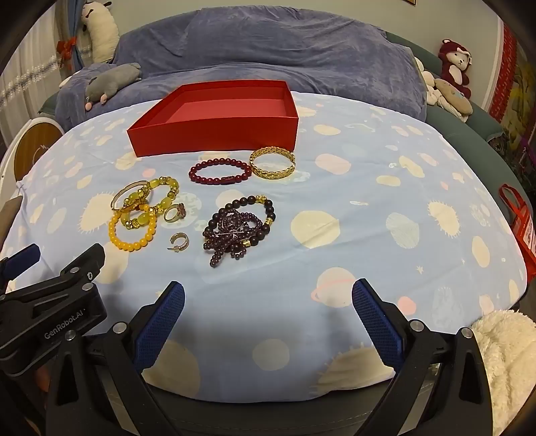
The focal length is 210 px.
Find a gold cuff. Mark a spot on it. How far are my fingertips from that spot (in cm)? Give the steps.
Where the fingertips would meet: pixel (270, 283), depth ≈ 12.9 cm
Gold cuff: pixel (261, 173), depth ≈ 22.8 cm
Ahead = object depth − fingertip depth = 22.8 − 12.9 = 9.9 cm
Right of the fingertips ≈ -1.0 cm
Down from the fingertips ≈ -9.5 cm
Distance = √(ahead² + right² + down²) = √(9.9² + (-1.0)² + (-9.5)²) = 13.8 cm
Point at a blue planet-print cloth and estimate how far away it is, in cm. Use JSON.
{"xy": [380, 202], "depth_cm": 21.3}
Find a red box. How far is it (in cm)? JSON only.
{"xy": [265, 106], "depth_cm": 37.5}
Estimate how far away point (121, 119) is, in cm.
38.0
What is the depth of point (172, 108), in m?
0.346
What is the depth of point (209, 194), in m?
0.212
